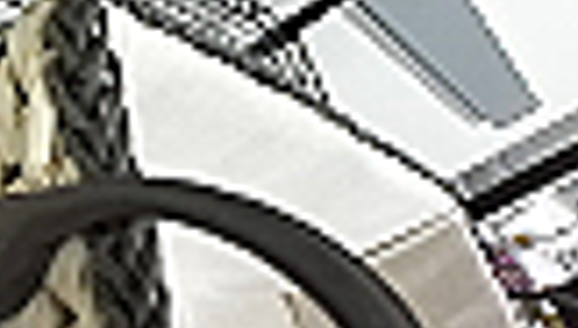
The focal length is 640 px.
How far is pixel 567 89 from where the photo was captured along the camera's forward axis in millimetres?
1532

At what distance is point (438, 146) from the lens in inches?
63.78

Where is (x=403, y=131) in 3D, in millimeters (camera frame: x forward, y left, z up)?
(1479, -260, 75)

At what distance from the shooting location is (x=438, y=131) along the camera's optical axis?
1539mm

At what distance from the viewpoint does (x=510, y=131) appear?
165.5 cm

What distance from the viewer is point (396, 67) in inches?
47.00

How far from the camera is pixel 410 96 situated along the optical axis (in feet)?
4.316

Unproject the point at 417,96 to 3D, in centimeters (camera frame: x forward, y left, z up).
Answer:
(132.3, -26.3, 14.1)

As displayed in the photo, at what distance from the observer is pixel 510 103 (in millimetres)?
1411

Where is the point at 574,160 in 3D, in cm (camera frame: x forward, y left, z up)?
(62.4, -27.1, 0.4)

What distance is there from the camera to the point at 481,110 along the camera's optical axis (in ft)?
4.581

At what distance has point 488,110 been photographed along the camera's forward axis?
1.406 meters
